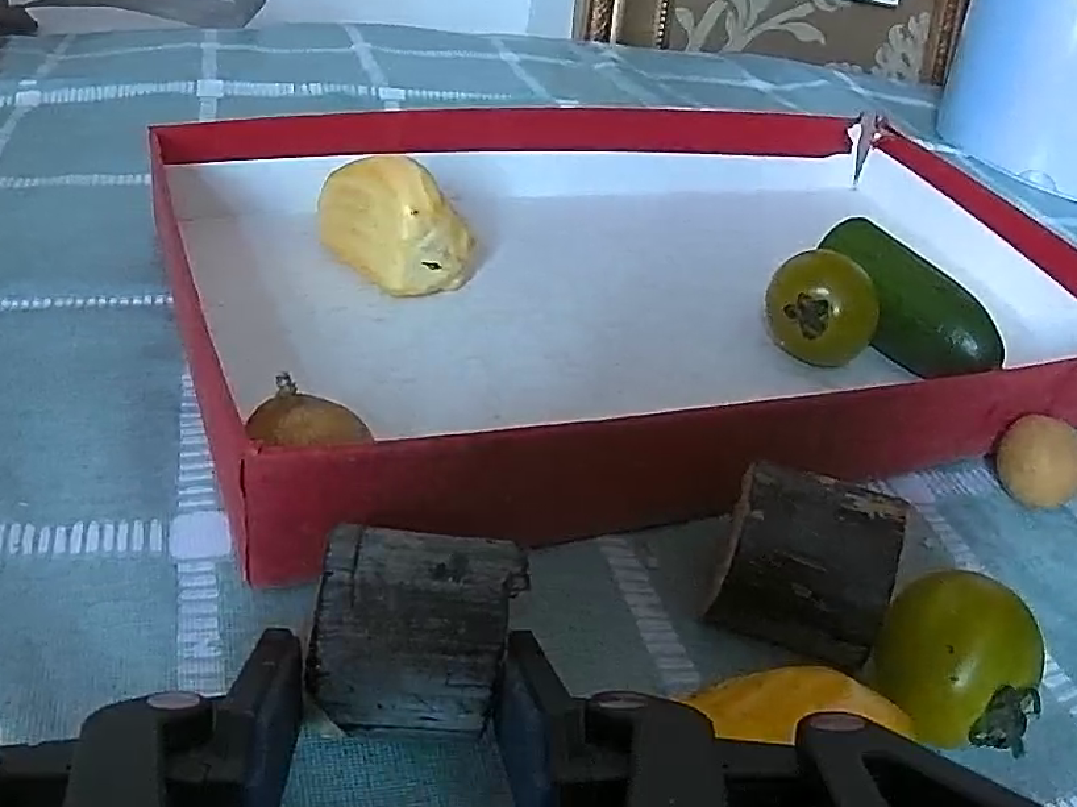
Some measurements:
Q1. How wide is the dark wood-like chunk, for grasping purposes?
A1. approximately 1.1 inches

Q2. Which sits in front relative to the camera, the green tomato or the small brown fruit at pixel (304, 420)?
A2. the small brown fruit

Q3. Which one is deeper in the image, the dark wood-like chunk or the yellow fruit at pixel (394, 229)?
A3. the yellow fruit

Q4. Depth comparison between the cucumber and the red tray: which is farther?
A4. the cucumber

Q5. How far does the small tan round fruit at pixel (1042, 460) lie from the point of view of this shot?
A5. approximately 8.7 inches

